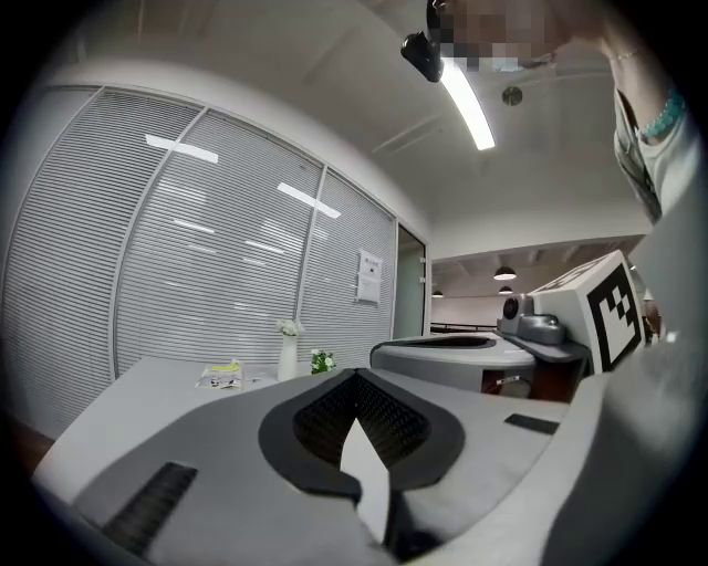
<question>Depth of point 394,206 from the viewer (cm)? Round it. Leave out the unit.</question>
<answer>215</answer>
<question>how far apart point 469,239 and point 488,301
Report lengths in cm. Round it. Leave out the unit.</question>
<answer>243</answer>
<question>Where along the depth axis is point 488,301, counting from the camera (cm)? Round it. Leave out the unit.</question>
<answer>373</answer>
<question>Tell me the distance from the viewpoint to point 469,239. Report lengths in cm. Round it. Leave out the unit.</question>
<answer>239</answer>
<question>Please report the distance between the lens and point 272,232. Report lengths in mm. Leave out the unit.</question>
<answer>1057</answer>
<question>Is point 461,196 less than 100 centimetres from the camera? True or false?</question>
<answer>False.</answer>
